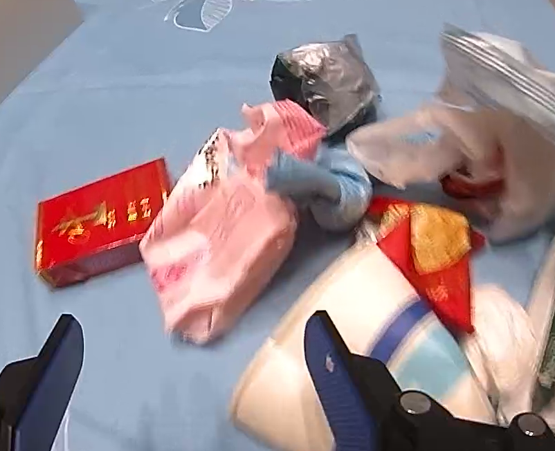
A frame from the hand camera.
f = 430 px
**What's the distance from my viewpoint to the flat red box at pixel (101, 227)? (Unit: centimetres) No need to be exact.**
22 centimetres.

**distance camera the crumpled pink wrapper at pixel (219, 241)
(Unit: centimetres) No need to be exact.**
19 centimetres.

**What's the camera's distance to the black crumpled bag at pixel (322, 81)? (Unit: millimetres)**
240 millimetres.

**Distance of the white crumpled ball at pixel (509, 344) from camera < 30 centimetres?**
Yes.

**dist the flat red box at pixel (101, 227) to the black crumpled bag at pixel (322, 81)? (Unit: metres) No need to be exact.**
0.15 metres.

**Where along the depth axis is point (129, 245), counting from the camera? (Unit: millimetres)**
218 millimetres.

